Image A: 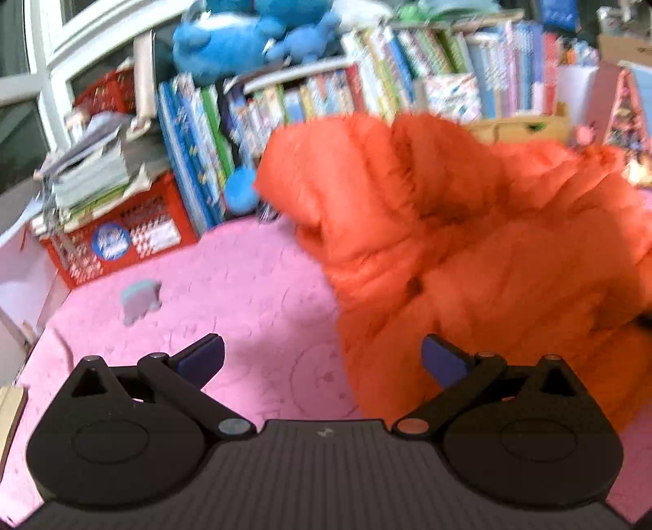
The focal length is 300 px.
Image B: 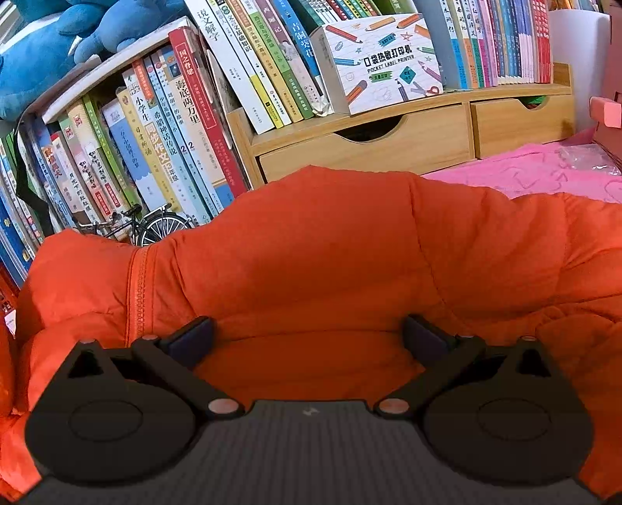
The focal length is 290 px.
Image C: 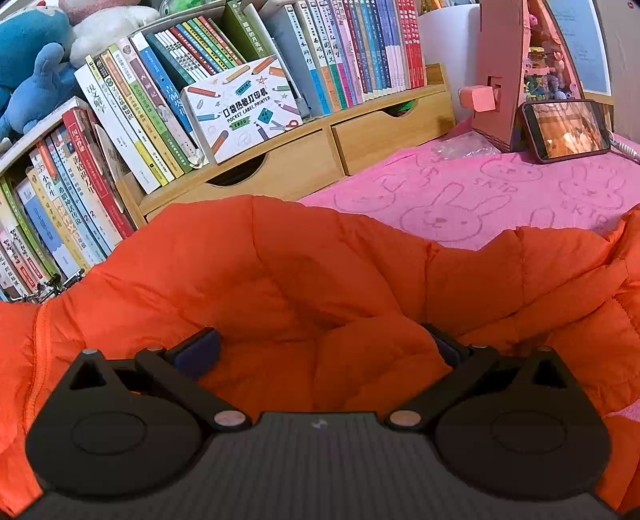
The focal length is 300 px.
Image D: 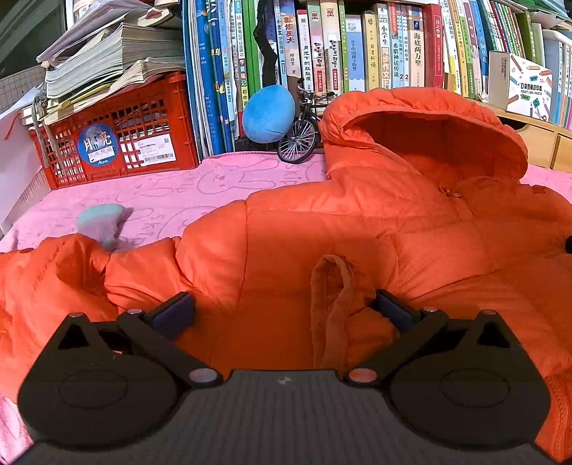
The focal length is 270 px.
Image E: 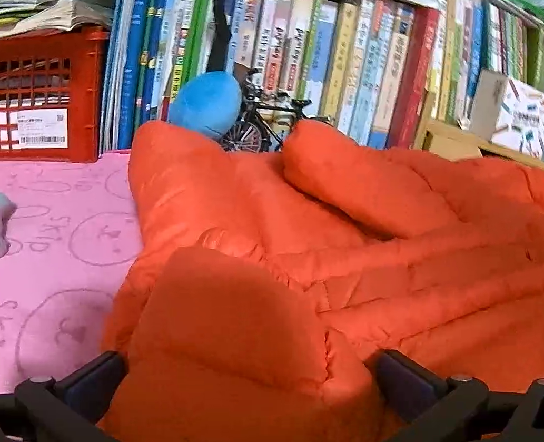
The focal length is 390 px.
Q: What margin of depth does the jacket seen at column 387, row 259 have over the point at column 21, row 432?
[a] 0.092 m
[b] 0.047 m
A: a
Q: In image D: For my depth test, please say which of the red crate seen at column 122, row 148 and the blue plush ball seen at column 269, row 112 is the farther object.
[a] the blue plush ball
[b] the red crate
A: b
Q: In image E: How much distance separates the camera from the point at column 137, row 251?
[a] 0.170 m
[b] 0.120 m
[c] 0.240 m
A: c
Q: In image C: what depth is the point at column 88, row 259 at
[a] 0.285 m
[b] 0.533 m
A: a
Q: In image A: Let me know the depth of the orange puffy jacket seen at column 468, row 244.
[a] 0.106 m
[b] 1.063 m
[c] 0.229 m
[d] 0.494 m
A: c
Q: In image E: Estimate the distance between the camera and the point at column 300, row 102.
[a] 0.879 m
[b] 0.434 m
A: b
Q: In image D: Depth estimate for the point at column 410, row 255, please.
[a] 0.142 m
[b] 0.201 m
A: a
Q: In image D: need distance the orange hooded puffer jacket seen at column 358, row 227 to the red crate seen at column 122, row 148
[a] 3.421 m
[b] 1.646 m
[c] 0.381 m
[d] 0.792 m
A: c
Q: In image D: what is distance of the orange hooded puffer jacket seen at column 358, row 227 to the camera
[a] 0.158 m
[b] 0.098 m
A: a
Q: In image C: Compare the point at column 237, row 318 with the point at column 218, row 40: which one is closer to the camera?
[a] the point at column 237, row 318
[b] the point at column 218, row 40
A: a
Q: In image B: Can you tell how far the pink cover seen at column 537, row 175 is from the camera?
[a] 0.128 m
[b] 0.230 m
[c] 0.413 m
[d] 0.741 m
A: b
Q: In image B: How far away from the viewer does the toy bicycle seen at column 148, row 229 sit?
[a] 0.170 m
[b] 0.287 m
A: b
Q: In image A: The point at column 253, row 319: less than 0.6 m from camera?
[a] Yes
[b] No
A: a
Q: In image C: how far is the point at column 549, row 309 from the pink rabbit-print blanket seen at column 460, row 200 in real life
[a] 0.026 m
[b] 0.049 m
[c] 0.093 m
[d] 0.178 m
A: d
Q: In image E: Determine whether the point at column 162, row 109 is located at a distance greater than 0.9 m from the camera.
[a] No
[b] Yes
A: a
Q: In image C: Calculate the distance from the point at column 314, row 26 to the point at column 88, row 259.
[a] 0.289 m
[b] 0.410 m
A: b
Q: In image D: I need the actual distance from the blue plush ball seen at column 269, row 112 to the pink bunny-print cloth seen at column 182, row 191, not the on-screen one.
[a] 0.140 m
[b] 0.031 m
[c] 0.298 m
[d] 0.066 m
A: a
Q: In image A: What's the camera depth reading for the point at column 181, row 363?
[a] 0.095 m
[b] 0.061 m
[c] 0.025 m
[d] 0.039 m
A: a
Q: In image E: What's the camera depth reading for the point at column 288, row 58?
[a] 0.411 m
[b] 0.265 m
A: a
